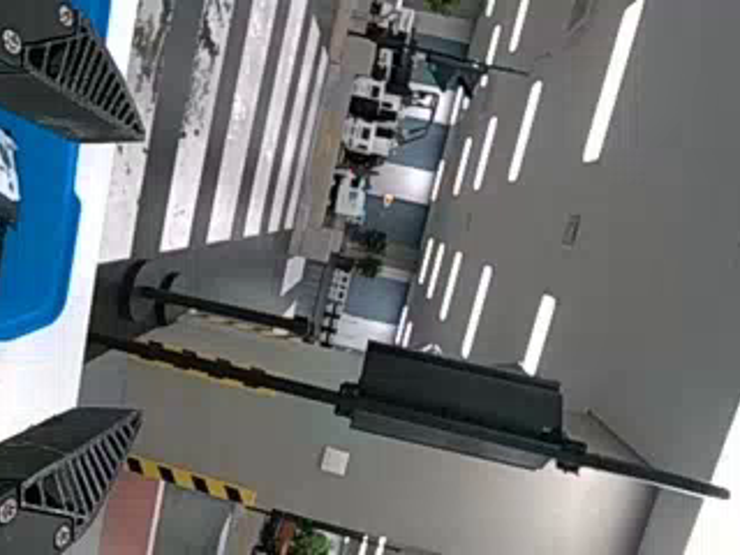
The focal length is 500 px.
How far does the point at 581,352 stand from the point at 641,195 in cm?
115.4

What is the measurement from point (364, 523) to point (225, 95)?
102.38 inches

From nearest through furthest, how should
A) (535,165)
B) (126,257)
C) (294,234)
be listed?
(126,257) → (535,165) → (294,234)

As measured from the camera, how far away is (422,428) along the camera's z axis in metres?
1.849

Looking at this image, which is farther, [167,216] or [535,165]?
[535,165]

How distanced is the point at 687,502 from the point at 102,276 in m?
2.788

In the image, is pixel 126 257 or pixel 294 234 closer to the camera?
pixel 126 257

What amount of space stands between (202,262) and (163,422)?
1.207m

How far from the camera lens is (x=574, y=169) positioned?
476.6cm

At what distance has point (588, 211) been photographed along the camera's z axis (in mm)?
4257

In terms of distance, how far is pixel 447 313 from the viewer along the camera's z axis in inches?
329.46

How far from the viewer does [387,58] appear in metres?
9.223

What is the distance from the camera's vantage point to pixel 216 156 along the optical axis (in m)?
3.136

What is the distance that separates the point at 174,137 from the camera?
246.6 centimetres

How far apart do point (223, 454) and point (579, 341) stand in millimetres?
2653

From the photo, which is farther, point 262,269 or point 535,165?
point 535,165

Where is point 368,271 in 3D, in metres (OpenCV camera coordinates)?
(-0.060, -0.147, 12.550)

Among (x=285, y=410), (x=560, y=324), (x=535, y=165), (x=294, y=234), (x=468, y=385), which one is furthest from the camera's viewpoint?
(x=294, y=234)

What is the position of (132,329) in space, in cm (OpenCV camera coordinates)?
(-125.0, 27.5, 252.7)

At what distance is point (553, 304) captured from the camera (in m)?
4.460

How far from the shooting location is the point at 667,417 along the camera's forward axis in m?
2.655

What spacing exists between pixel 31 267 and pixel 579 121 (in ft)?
17.586

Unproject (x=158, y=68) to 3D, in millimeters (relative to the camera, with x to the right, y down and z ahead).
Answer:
(-935, -928, 2120)
